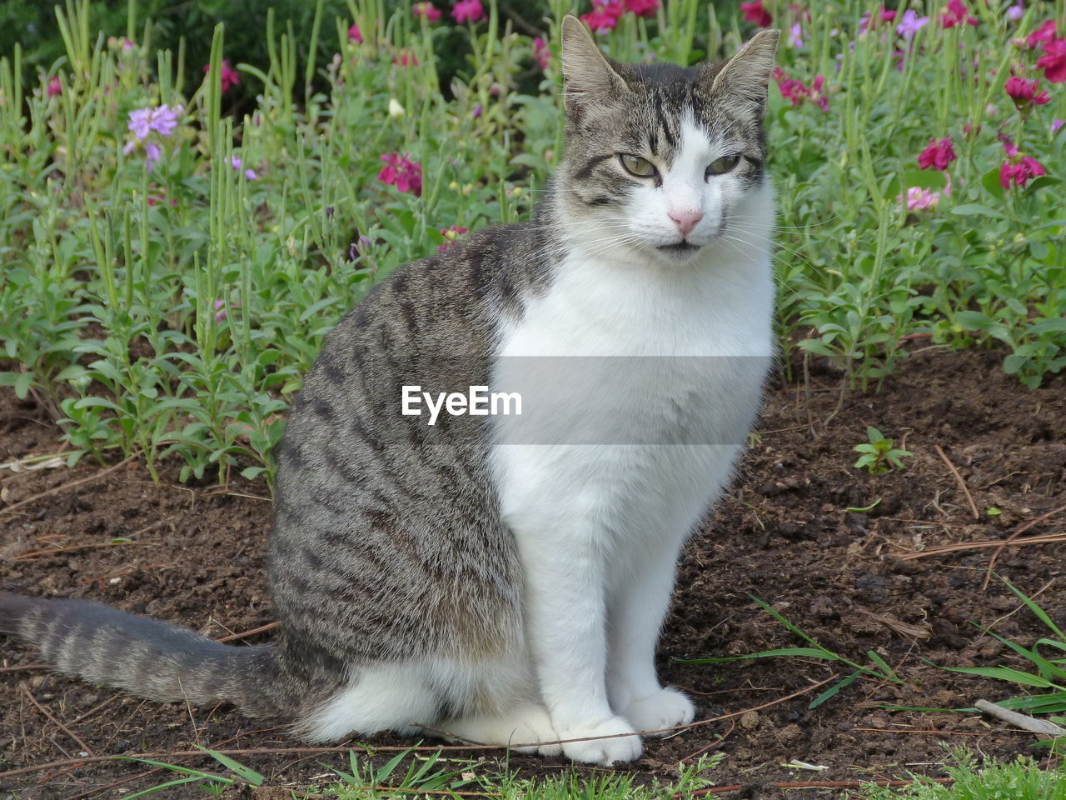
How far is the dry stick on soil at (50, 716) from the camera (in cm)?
282.8
